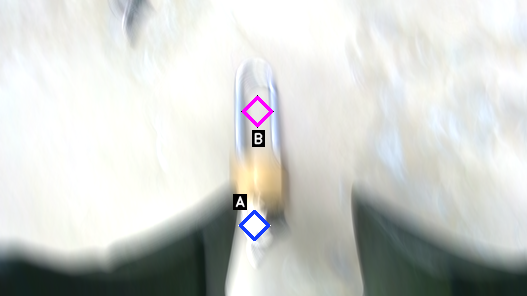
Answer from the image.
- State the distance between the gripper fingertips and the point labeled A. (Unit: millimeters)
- approximately 37 millimeters
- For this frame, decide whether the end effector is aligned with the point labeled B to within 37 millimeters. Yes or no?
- yes
